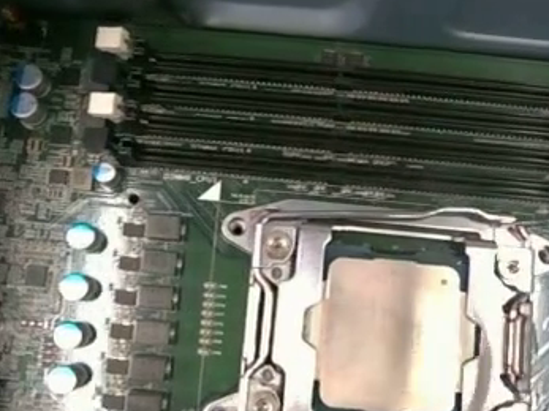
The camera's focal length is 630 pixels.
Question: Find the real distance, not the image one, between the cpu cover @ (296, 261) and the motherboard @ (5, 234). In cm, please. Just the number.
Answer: 8.8

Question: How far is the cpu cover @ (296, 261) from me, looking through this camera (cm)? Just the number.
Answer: 18.2

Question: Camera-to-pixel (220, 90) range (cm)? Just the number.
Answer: 19.4

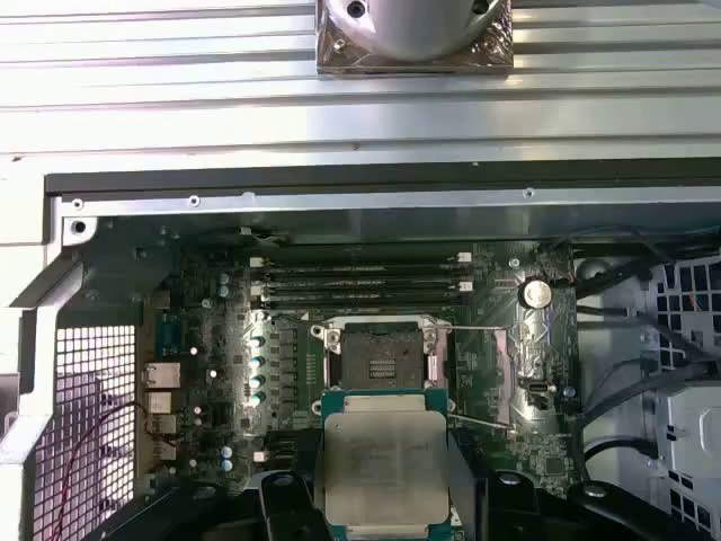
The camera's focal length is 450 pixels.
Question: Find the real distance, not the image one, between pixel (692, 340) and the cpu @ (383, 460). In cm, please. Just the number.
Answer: 25.4

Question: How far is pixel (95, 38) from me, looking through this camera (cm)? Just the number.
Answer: 36.9

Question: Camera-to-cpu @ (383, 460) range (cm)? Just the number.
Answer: 15.5

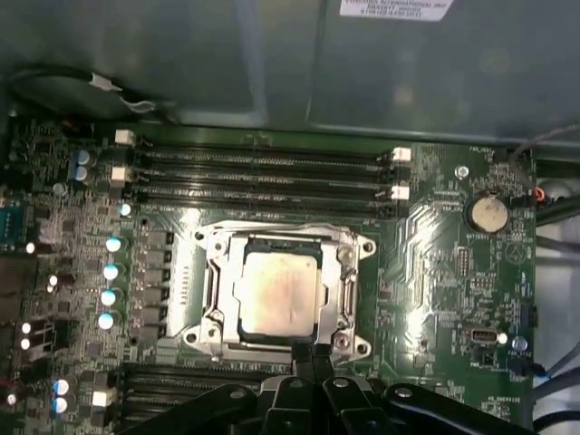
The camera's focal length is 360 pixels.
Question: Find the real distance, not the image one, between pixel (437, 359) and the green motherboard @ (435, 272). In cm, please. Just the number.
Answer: 4.8

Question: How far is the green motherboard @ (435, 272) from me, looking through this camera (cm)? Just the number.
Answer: 20.0

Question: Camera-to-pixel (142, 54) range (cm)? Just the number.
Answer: 14.0

